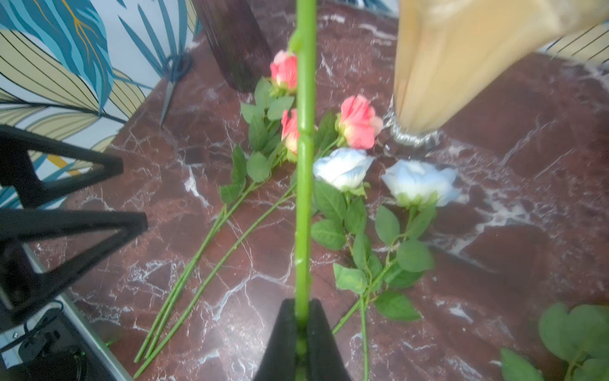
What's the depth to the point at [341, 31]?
Approximately 42.6 centimetres
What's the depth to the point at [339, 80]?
Approximately 39.2 centimetres
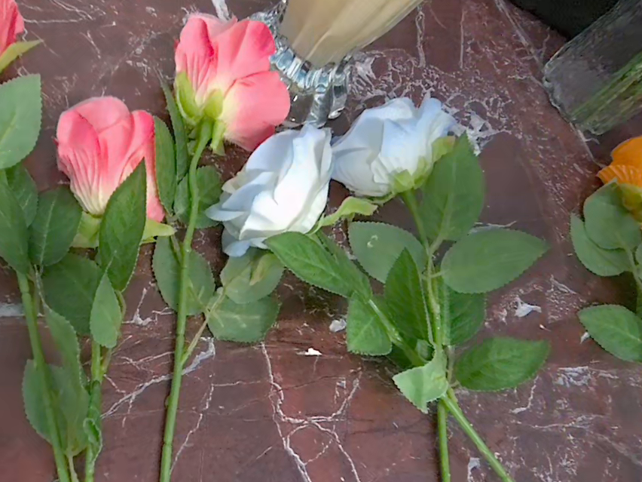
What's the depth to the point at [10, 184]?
Approximately 24.7 centimetres
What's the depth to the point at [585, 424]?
Approximately 41.4 centimetres
